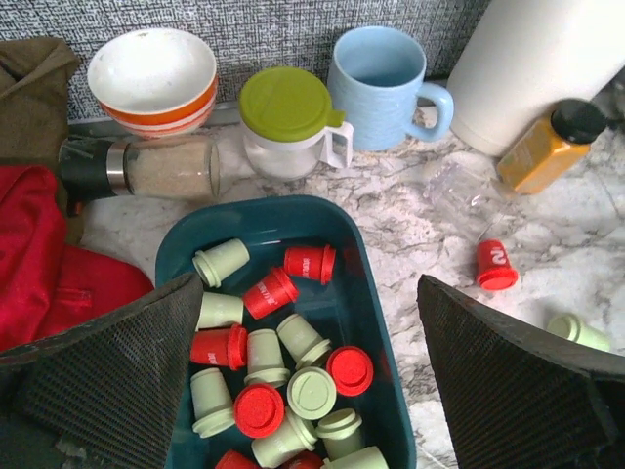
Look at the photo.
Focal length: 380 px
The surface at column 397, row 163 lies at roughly 42.7 cm from the camera.
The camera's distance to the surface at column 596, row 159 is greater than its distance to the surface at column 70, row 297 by 15.9 cm.
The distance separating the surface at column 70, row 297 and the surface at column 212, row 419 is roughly 14.4 cm.
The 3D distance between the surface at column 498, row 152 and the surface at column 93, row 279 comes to 42.3 cm.
